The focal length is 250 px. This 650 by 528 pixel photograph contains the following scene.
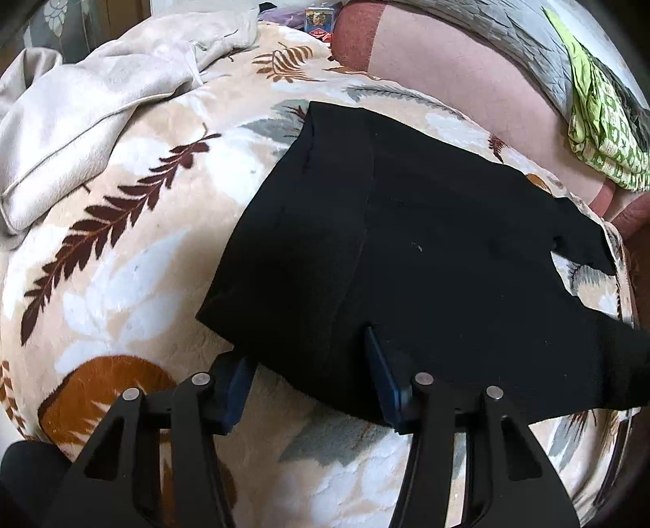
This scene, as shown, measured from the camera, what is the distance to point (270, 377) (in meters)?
0.112

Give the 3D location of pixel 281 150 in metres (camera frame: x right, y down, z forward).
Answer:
(-0.024, -0.089, 0.178)

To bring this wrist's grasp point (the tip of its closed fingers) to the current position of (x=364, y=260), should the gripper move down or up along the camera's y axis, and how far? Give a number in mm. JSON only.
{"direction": "up", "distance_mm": 38}

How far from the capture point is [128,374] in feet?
0.316

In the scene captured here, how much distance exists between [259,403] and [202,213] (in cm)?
11.1

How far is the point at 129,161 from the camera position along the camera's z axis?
0.498ft

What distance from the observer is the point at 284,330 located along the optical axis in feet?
0.374

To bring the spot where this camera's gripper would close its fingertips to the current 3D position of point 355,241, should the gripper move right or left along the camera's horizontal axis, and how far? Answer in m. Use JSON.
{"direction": "right", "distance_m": 0.025}

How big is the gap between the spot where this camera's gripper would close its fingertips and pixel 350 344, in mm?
24

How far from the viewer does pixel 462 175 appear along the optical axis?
18.9cm

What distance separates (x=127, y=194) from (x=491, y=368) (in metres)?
0.275

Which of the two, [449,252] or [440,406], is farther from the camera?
[449,252]

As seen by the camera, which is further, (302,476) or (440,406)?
(302,476)

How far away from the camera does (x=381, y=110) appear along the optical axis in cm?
25.7

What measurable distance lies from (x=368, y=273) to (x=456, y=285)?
0.059 meters

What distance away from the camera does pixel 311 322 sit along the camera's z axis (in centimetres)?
11.7

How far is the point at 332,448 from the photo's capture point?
0.324 feet

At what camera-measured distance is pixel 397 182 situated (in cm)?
17.1

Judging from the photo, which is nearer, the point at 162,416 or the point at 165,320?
the point at 162,416

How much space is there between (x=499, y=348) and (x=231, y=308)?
0.159 metres

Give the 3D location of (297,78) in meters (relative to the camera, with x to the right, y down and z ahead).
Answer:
(-0.022, -0.271, 0.288)

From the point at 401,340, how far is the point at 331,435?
0.197ft

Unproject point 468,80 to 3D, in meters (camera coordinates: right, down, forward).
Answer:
(0.295, -0.348, 0.303)

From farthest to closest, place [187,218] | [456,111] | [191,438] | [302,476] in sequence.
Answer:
[456,111], [187,218], [302,476], [191,438]

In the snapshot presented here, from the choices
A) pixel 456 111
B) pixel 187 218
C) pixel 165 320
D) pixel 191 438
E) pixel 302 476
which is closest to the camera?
pixel 191 438

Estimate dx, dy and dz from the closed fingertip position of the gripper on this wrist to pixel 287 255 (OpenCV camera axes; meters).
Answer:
(-0.013, -0.040, 0.002)

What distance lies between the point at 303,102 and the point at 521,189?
26.2 centimetres
